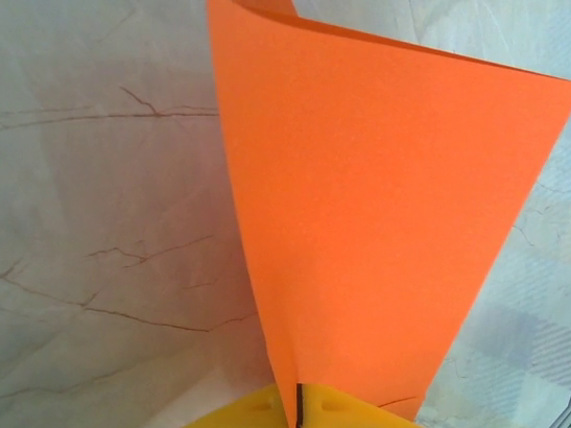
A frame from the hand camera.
How far the fingers are from the paper seen at (384, 230), in mm? No need to be exact. Return JSON. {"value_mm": 44}
